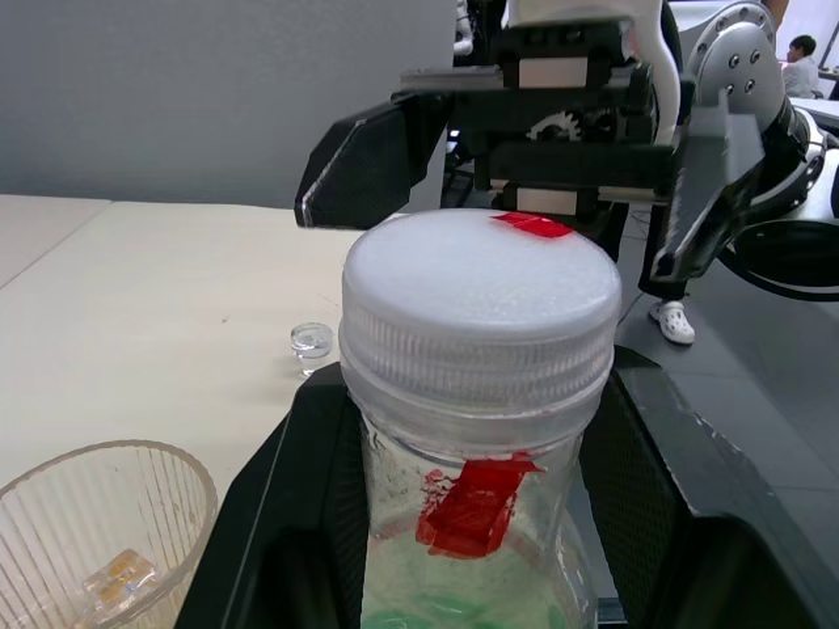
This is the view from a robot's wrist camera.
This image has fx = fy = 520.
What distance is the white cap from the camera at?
The camera is separated from the white cap by 5.6 cm.
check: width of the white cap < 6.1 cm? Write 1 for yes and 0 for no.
1
